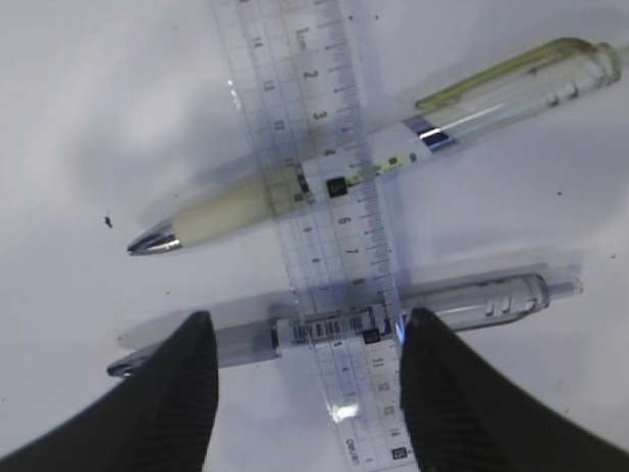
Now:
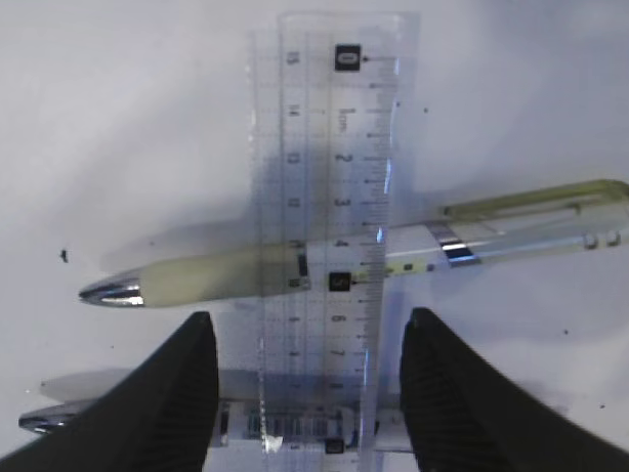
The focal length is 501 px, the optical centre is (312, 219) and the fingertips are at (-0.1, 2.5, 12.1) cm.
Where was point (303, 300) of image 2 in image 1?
[310, 210]
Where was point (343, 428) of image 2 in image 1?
[375, 319]
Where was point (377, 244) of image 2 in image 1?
[360, 145]
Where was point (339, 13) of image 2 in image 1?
out of view
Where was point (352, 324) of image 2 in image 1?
[358, 222]
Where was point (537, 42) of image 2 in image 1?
out of view
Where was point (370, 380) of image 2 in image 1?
[386, 270]
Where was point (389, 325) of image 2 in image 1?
[391, 217]
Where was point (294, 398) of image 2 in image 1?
[326, 299]
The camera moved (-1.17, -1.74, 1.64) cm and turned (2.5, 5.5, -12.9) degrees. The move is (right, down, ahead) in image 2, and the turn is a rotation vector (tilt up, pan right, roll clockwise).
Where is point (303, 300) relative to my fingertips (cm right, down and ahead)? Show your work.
In image 1: (310, 210)
Lens distortion: small
With the camera's turn undone = (310, 210) rotated by (-2.5, -5.5, 12.9) degrees = (262, 226)
Disparity in y = 226 - 300 = -74 px
Pixels from centre = 226 - 219 = 7 px
Depth = (focal length * move down - pixels from centre * move ahead) / disparity = (501 * (-1.74) - 7 * 1.64) / (-74) = (-871.74 - 11.48) / (-74) = -883.22 / (-74) = 11.9 cm
Right of the camera = (x - centre x) * depth / focal length = (303 - 312) * 11.9 / 501 = -0.2 cm
Down from the camera = (y - centre y) * depth / focal length = (300 - 219) * 11.9 / 501 = 1.9 cm
Offset = (right, down, depth) - fingertips = (-0.2, 1.9, 11.9) - (-0.1, 2.5, 12.1) = (-0.1, -0.6, -0.2) cm
If I closed now, would that point be between the fingertips? yes
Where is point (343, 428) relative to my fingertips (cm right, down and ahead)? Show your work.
In image 1: (375, 319)
Lens distortion: small
With the camera's turn undone = (375, 319) rotated by (-2.5, -5.5, 12.9) degrees = (301, 347)
Disparity in y = 347 - 428 = -81 px
Pixels from centre = 347 - 219 = 128 px
Depth = (focal length * move down - pixels from centre * move ahead) / disparity = (501 * (-1.74) - 128 * 1.64) / (-81) = (-871.74 - 209.92) / (-81) = -1081.66 / (-81) = 13.4 cm
Right of the camera = (x - centre x) * depth / focal length = (343 - 312) * 13.4 / 501 = 0.8 cm
Down from the camera = (y - centre y) * depth / focal length = (428 - 219) * 13.4 / 501 = 5.6 cm
Offset = (right, down, depth) - fingertips = (0.8, 5.6, 13.4) - (-0.1, 2.5, 12.1) = (0.9, 3.1, 1.3) cm
If I closed now, would that point be between the fingertips? no
